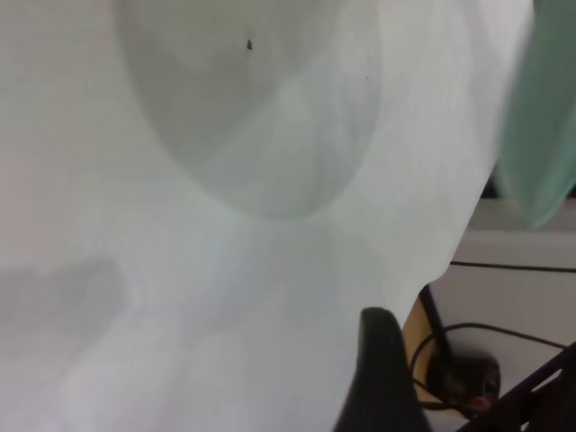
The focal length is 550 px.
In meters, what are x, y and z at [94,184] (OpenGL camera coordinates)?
(-0.073, 0.014, -0.204)

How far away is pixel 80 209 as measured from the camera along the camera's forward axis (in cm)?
20.0

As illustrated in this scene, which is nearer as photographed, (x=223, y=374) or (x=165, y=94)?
(x=165, y=94)

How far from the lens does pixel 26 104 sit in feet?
0.601

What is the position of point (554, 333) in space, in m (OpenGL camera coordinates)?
(0.830, -0.354, -1.773)

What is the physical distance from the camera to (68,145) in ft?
0.642

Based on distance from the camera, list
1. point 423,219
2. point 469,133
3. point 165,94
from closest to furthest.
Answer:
point 165,94 < point 423,219 < point 469,133

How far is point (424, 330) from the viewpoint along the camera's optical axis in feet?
6.625

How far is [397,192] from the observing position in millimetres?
404

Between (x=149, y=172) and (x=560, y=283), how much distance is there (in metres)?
1.669

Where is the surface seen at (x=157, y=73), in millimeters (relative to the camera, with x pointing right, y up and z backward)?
(-56, 61, -226)

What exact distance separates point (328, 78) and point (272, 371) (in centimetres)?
17.1

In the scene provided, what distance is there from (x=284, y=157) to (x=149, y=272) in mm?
105

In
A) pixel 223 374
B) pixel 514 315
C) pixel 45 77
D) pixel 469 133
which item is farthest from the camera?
pixel 514 315

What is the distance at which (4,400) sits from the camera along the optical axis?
18.0 centimetres

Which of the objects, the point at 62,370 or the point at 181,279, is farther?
the point at 181,279

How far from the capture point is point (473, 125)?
52.8cm

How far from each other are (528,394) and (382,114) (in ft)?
1.260

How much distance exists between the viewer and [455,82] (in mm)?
487

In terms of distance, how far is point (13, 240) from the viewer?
0.181 metres

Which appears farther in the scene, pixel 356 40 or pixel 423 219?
pixel 423 219

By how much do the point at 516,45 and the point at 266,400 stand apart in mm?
524

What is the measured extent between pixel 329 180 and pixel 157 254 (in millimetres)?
135
